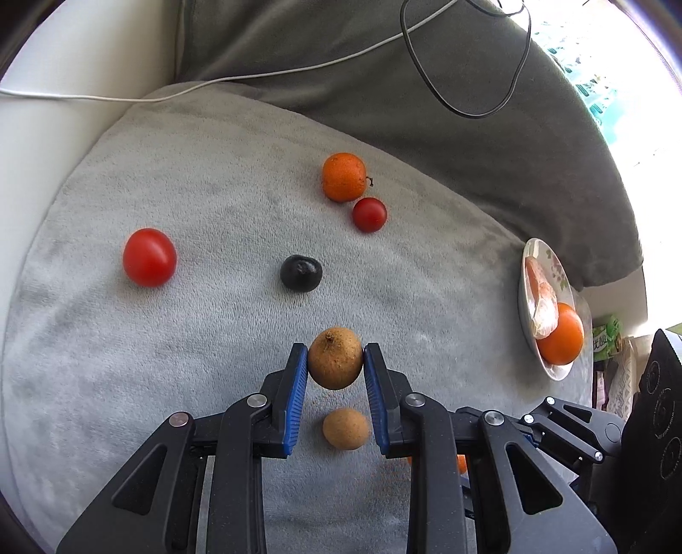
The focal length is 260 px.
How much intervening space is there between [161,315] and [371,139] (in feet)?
0.815

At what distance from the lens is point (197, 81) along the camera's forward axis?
0.171m

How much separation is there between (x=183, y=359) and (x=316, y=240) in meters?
0.110

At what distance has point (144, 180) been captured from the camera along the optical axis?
134 millimetres

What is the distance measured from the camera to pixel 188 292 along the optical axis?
13.1cm

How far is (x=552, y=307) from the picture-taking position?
0.634 feet

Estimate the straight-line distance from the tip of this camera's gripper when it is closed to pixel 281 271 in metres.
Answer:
0.055

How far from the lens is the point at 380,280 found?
7.12 inches

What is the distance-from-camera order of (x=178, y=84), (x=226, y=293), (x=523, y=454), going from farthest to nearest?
(x=178, y=84)
(x=226, y=293)
(x=523, y=454)

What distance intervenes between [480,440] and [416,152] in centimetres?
27.6

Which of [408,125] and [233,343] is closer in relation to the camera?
[233,343]

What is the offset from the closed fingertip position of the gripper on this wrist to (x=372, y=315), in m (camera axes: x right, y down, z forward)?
(0.024, -0.013, 0.042)

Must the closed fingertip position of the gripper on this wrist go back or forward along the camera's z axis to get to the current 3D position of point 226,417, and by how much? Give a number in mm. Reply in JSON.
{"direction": "back", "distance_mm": 62}

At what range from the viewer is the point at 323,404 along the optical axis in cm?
14.1

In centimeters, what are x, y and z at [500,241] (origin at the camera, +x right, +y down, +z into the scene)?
(19.1, -4.9, 26.0)

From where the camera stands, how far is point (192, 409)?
4.37 inches

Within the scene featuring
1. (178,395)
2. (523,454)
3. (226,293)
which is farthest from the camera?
(226,293)

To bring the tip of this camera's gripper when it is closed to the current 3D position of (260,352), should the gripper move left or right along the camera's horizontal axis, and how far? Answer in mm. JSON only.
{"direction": "left", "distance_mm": 42}

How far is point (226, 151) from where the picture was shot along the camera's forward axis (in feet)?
0.537

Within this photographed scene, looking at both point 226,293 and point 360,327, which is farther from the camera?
point 360,327

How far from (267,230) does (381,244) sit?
84 millimetres

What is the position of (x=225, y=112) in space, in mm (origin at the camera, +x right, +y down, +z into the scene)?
(-93, -143, 171)

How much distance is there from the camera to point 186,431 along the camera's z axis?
0.200 feet

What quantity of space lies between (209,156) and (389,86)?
175mm

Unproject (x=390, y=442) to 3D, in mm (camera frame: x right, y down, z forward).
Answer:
(16, 47, 65)

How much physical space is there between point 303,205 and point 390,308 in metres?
0.093

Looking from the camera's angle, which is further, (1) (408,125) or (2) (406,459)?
(1) (408,125)
